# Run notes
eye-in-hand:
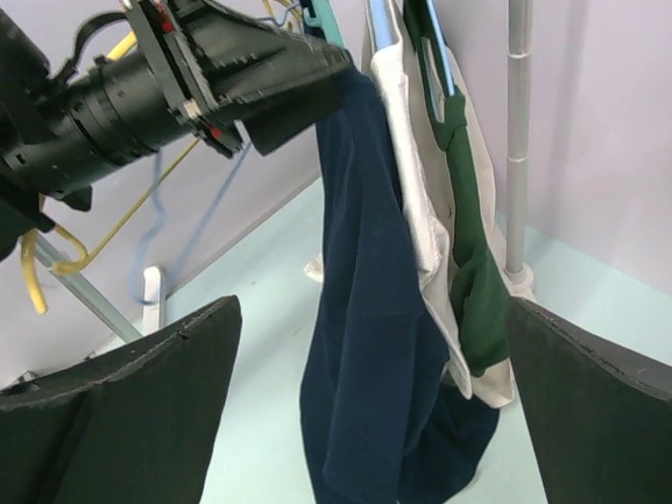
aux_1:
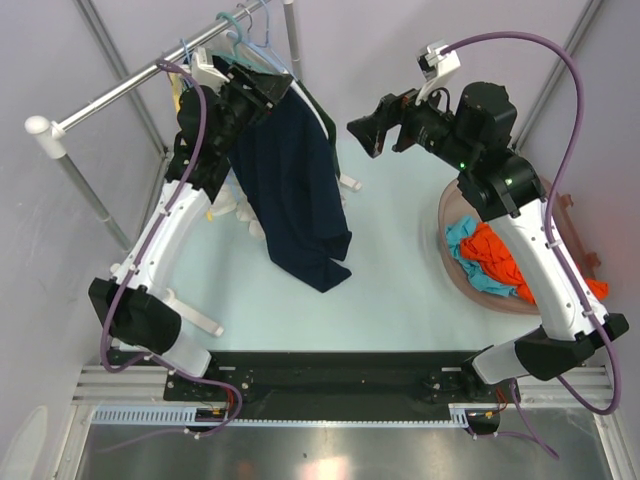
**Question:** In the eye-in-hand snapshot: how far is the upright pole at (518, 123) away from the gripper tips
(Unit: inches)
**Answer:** 15.1 inches

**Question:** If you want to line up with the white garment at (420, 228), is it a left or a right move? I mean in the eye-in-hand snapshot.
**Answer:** right

